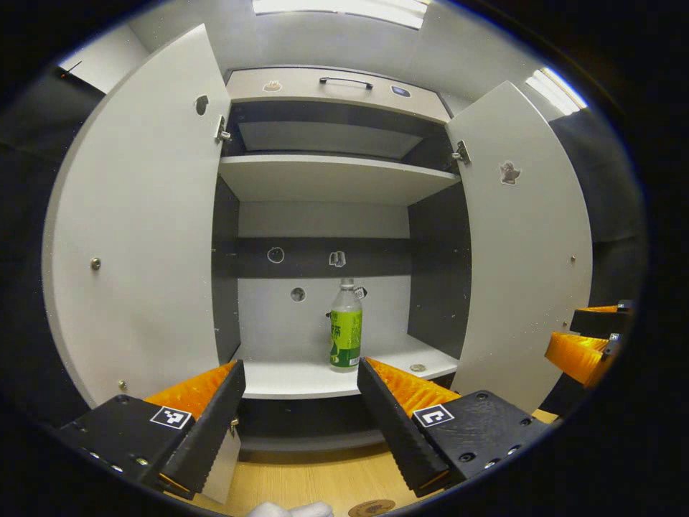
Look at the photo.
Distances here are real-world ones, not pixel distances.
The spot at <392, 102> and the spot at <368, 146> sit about 204 mm from each other.
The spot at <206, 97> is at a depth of 196 mm.
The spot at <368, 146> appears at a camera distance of 571 mm.
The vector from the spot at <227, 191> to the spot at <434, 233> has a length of 496 mm.
